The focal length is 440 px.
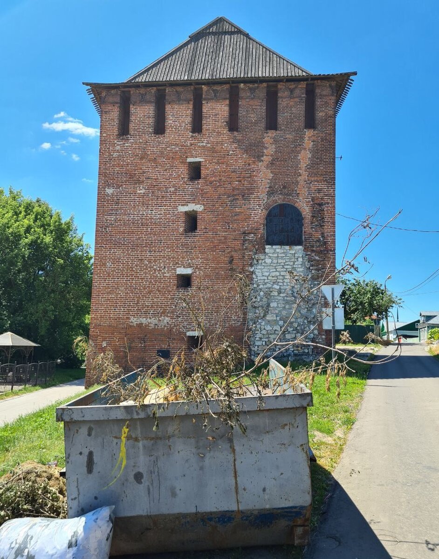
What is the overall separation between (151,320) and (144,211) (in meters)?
4.07

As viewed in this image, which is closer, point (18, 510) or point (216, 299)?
point (18, 510)

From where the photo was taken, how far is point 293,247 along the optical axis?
50.9 feet

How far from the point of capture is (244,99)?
16.3 m

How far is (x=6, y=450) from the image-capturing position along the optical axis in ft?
24.5

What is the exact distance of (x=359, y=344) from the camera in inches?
1208

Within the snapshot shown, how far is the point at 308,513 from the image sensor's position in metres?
3.73

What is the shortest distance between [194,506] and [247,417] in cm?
85

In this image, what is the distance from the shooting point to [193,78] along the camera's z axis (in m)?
16.8

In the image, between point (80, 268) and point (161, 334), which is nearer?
point (161, 334)

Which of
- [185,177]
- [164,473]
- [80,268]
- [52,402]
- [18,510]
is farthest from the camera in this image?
[80,268]

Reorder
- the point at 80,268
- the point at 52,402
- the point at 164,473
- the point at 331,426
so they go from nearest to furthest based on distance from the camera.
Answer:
1. the point at 164,473
2. the point at 331,426
3. the point at 52,402
4. the point at 80,268

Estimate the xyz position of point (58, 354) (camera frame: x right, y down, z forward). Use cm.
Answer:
(-956, 447, 2588)

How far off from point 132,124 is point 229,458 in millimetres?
15435

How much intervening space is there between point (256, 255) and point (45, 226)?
643 inches

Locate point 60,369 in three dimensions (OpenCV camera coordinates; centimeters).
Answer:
(-972, 551, 2662)

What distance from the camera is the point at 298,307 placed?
16.0 m

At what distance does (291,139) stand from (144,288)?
7.65m

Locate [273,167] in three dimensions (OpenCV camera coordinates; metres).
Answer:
(1.98, -4.06, 15.87)

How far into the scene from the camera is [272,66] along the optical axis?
1698 centimetres

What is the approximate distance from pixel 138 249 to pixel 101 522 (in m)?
13.2

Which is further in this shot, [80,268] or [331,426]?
[80,268]

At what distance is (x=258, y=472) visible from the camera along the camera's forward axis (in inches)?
144
